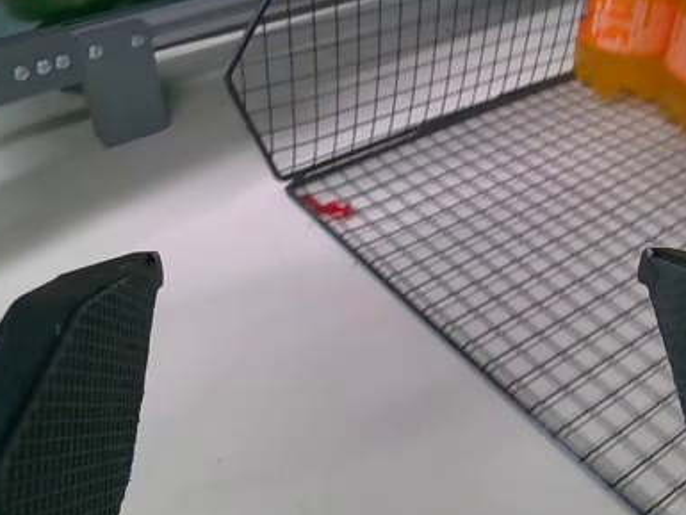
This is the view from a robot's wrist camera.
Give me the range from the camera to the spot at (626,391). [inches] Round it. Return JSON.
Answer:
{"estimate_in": 10}
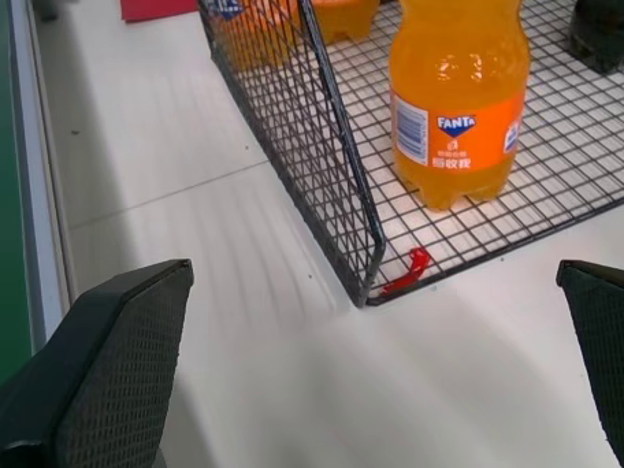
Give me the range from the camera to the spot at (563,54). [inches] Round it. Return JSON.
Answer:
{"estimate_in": 14}
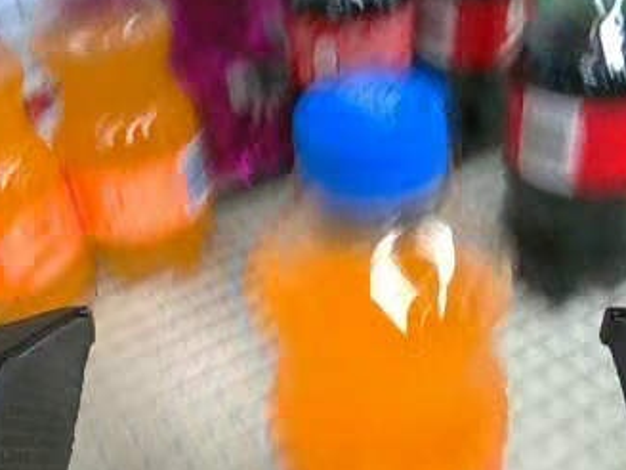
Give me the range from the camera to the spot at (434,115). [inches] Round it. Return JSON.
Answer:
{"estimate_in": 6}
